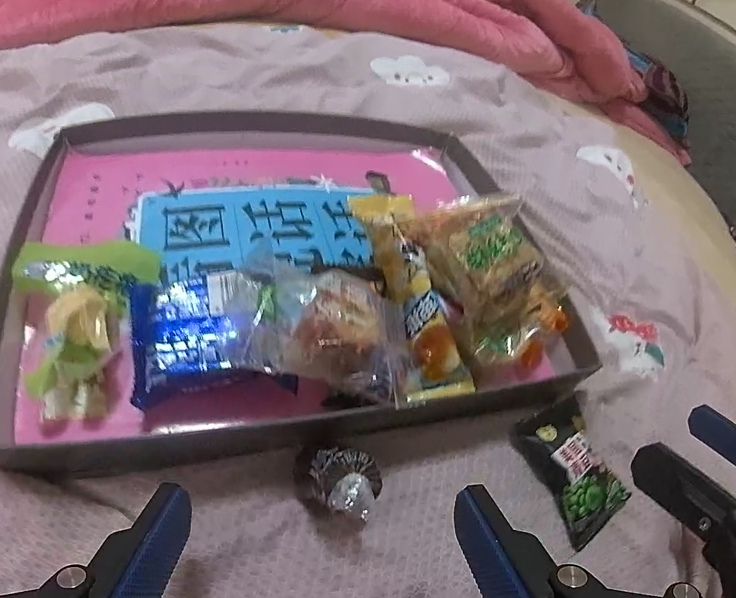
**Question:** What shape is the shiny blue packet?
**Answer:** Roughly rectangular

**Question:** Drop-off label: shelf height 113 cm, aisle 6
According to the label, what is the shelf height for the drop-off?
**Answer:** The shelf height is 113 cm.

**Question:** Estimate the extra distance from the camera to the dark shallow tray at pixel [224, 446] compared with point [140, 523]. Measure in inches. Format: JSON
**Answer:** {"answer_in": 2.6}

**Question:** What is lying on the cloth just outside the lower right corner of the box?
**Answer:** It is a small black snack packet with a picture of something green on it.

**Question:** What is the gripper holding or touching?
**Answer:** Nothing, it looks empty

